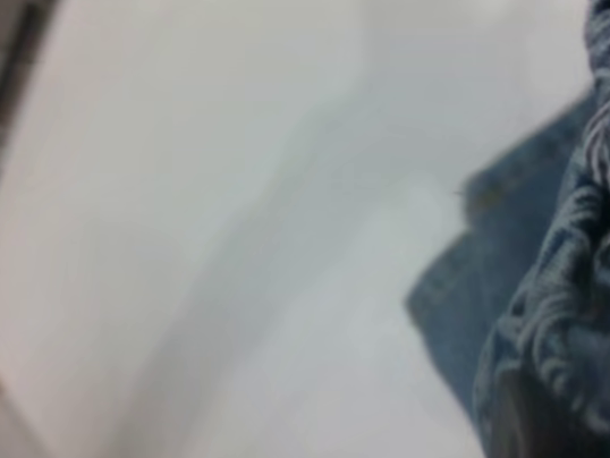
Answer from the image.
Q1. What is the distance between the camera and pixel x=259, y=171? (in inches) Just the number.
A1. 17.8

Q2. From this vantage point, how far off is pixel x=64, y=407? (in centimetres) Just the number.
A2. 55.6

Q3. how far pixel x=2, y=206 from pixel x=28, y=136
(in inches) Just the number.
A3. 3.1

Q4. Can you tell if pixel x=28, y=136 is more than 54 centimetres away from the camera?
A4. Yep.

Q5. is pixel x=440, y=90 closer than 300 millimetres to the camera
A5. Nope.

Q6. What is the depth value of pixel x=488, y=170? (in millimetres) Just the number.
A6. 326

